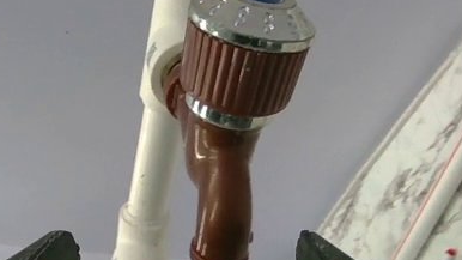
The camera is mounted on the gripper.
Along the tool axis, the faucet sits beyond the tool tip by 25 mm.
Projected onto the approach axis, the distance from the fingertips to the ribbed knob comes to 28 mm.
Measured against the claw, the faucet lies right.
